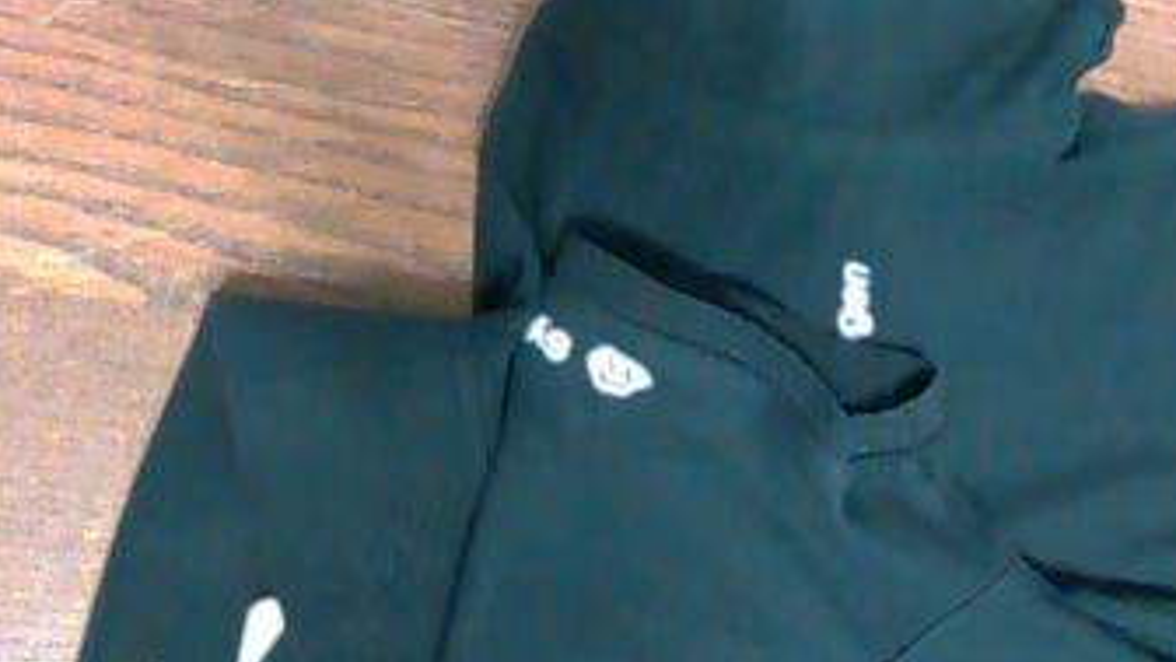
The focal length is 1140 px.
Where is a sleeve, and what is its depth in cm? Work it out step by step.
Pixel: (309, 481)
Endpoints: (104, 579), (436, 652)
Apparent size = sqrt((436 - 104)^2 + (652 - 579)^2) = 340 px
Real size ≈ 8.7 cm
Depth = focal length * real size / apparent size = 1140 * 8.7 / 340 = 29.2 cm
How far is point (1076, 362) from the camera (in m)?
0.40
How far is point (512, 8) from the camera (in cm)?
36.4
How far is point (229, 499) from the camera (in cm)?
30.1
